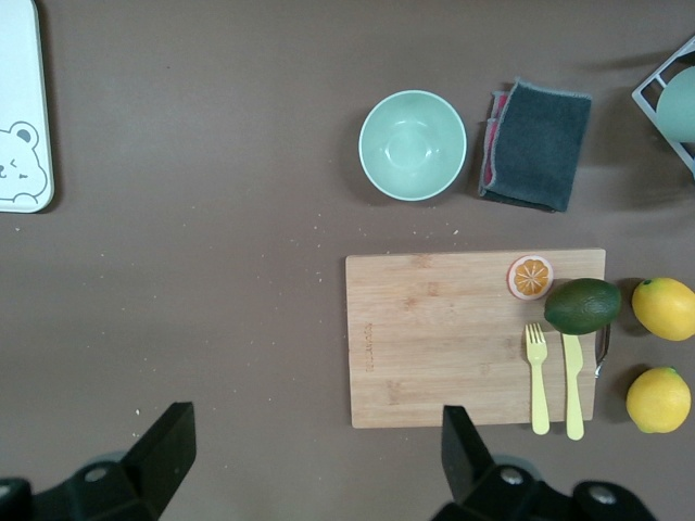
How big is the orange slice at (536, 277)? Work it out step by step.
Physical size ≈ 5.7 cm
Edges: (507, 277), (553, 277)
Size in pixels = 553 - 507 = 46 px
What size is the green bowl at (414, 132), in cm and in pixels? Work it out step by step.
Physical size ≈ 12.0 cm
Edges: (412, 90), (412, 200)
Size in pixels = 200 - 90 = 110 px
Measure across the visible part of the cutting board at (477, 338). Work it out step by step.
Physical size ≈ 23.7 cm
Edges: (475, 251), (480, 423)
Size in pixels = sqrt((480 - 475)^2 + (423 - 251)^2) = 172 px
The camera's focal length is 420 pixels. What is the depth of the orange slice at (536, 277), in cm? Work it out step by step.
Depth = focal length * physical size / size in pixels = 420 * 5.7 / 46 = 52.0 cm
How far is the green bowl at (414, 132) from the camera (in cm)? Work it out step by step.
Depth = focal length * physical size / size in pixels = 420 * 12.0 / 110 = 45.8 cm
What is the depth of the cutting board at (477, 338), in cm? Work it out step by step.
Depth = focal length * physical size / size in pixels = 420 * 23.7 / 172 = 57.9 cm
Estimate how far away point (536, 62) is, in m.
0.499
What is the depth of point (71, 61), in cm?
50.6
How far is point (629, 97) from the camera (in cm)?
50.4
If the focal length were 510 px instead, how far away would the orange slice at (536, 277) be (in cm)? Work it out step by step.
Depth = focal length * physical size / size in pixels = 510 * 5.7 / 46 = 63.2 cm
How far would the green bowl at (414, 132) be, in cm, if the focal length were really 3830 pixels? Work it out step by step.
Depth = focal length * physical size / size in pixels = 3830 * 12.0 / 110 = 417.8 cm
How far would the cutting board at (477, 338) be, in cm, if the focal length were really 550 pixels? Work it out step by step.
Depth = focal length * physical size / size in pixels = 550 * 23.7 / 172 = 75.8 cm
